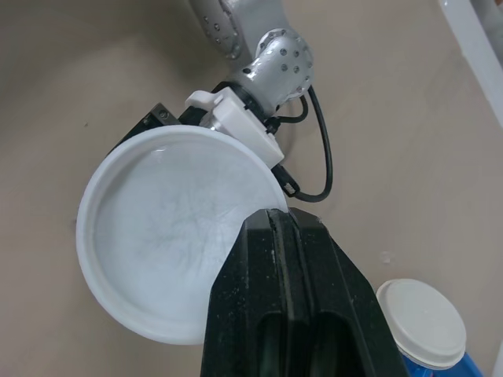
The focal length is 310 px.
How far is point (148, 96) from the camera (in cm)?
24.5
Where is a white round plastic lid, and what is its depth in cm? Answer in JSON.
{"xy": [167, 203], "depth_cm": 10.3}
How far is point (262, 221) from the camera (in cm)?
8.1
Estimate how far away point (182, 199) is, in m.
0.104
